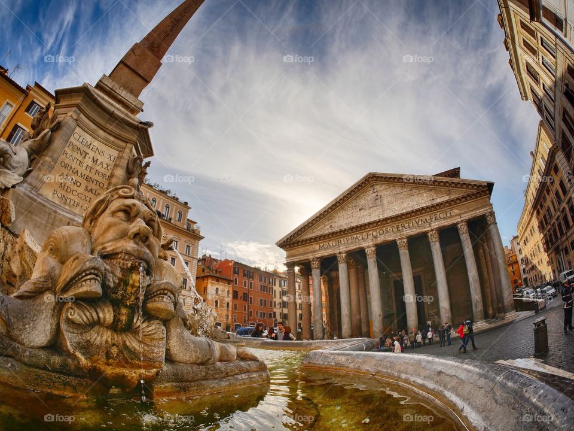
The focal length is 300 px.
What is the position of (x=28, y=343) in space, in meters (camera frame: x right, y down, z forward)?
(-1.66, 0.82, 1.94)

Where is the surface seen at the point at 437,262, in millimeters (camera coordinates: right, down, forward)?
(9631, 2994, 19250)

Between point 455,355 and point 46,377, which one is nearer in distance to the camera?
point 46,377

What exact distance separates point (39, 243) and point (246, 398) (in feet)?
11.7

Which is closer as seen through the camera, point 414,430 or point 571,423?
point 571,423

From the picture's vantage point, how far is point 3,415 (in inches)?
57.4

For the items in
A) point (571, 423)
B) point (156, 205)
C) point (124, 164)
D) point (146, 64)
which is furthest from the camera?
point (156, 205)

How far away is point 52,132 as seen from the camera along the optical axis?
4828 mm

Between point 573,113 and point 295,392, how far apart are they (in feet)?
72.1

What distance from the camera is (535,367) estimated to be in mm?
4066

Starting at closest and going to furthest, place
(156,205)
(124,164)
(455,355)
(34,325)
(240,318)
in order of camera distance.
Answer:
(34,325) < (124,164) < (455,355) < (156,205) < (240,318)

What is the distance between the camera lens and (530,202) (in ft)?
131

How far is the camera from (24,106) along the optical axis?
21500 mm

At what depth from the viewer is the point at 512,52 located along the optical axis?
919 inches

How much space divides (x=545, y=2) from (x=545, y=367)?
16.8m

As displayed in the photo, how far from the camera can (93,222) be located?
3061 millimetres

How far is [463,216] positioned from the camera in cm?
1917

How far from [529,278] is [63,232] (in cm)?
6486

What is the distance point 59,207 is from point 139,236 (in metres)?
2.64

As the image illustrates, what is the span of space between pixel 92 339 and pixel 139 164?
425 cm

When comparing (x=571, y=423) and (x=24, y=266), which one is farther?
(x=24, y=266)

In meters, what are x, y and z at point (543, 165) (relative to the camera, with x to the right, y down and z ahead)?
(26.90, -5.23, 31.61)

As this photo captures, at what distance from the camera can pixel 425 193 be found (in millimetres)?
21234
